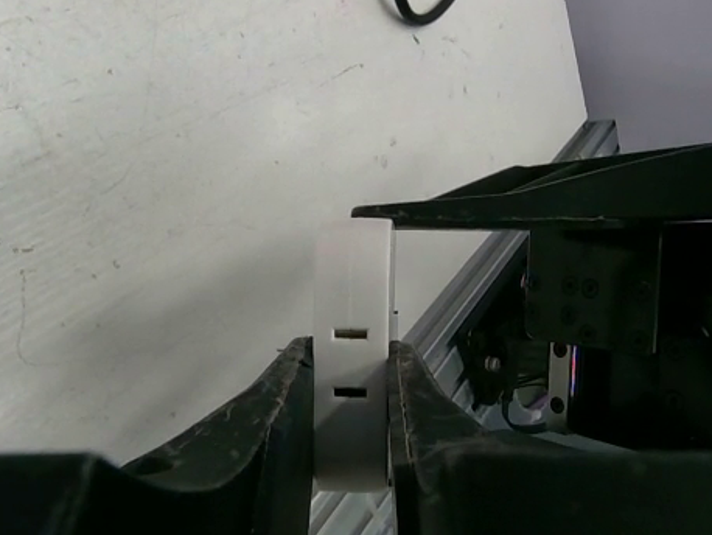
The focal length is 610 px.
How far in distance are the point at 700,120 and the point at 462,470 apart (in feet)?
2.32

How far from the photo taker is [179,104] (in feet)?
0.84

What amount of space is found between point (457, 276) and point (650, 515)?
15.78 inches

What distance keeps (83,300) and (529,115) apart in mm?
410

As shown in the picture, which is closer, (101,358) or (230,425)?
(230,425)

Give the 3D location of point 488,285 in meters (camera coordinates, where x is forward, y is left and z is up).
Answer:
(0.453, -0.099, -0.013)

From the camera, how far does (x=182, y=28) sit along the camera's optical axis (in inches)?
10.15

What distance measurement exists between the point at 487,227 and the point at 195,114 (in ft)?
0.49

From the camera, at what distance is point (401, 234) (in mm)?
376

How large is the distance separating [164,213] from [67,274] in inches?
1.81

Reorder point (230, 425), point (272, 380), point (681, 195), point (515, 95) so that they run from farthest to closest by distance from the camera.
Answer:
1. point (515, 95)
2. point (681, 195)
3. point (272, 380)
4. point (230, 425)

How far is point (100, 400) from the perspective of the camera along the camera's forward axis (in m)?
0.23

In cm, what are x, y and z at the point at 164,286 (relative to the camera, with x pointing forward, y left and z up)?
(25.0, 7.8, -0.8)

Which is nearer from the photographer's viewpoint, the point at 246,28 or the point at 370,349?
the point at 370,349

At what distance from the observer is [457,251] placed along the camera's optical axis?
42.8cm

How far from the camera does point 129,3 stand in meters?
0.24

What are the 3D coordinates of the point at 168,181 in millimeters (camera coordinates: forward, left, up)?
(252, 76, 35)

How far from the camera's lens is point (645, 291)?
0.18 metres

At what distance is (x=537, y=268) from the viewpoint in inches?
8.37

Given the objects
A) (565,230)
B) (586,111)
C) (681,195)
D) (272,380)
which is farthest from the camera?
(586,111)

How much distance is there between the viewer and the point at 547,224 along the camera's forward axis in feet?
0.53

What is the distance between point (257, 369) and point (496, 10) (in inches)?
13.62

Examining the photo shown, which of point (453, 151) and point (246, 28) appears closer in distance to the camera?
point (246, 28)
